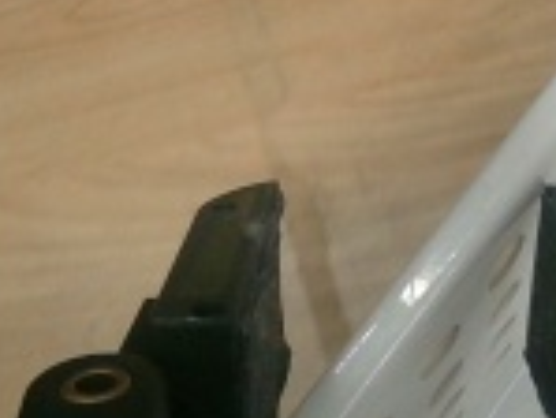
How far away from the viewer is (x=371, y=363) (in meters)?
0.09

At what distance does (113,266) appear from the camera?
19.5cm

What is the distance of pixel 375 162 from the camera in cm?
19.4

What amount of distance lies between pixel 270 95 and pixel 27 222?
6.8cm

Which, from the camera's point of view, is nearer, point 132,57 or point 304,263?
point 304,263

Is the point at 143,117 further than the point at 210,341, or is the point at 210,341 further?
the point at 143,117

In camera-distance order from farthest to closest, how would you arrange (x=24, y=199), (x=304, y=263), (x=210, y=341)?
(x=24, y=199)
(x=304, y=263)
(x=210, y=341)

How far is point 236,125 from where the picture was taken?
0.673 ft

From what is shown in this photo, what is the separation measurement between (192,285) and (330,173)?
0.377ft

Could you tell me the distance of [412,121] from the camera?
19.7 cm

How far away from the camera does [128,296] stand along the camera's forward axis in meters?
0.19

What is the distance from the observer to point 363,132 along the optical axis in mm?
198

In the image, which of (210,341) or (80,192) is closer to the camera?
(210,341)

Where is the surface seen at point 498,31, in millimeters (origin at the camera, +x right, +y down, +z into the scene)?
(56, -45, 203)

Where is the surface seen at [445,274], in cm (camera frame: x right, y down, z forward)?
(2.0, 0.8, 9.5)

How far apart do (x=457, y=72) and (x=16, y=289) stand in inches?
4.69

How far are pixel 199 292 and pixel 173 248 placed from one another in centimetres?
11.4

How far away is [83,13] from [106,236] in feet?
0.23

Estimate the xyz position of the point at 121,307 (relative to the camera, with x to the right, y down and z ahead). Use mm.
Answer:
(-36, 23, 190)

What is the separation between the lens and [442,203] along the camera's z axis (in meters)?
0.19

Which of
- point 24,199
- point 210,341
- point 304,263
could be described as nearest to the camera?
point 210,341

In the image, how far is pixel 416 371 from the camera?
10.1 cm
